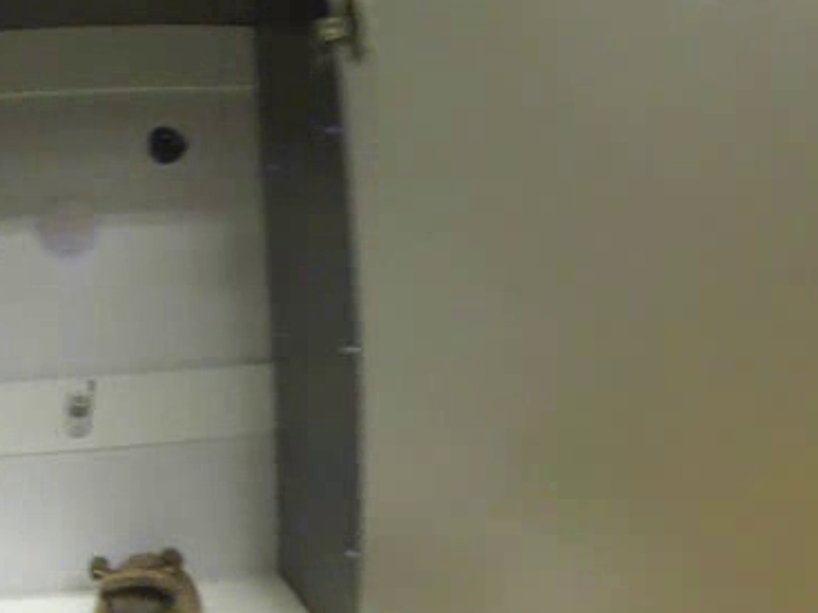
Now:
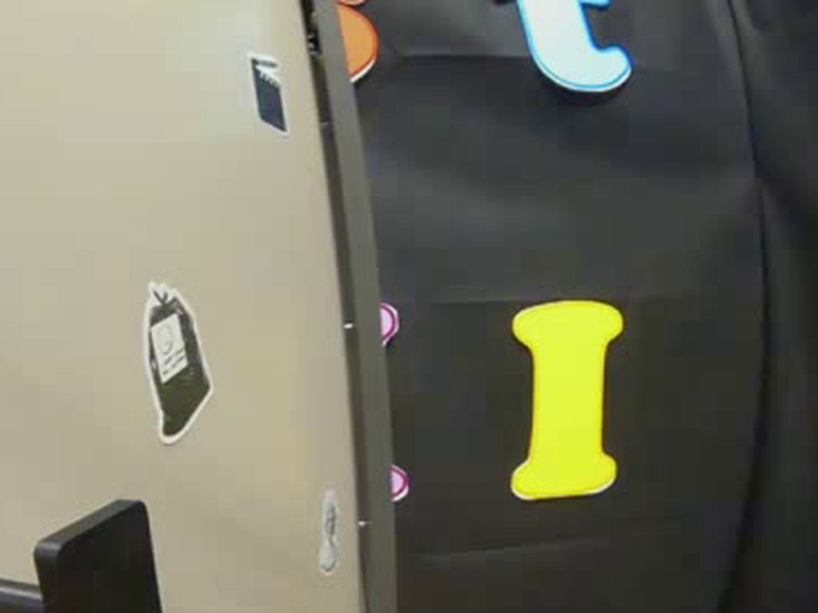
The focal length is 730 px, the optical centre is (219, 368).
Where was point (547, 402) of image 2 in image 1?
hidden
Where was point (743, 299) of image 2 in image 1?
hidden
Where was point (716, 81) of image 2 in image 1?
hidden
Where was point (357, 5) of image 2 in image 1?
hidden
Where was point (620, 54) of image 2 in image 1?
hidden
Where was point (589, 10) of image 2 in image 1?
hidden
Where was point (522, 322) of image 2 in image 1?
hidden
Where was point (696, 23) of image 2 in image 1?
hidden
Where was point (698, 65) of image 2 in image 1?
hidden
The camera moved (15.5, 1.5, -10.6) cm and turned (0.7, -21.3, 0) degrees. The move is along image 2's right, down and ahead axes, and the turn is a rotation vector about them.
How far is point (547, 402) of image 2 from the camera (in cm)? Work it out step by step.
Match in image 1: hidden, so can't triangulate
Depth by eye: about 90.4 cm
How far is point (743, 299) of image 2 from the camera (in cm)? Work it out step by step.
Match in image 1: hidden, so can't triangulate
Depth by eye: about 82.6 cm
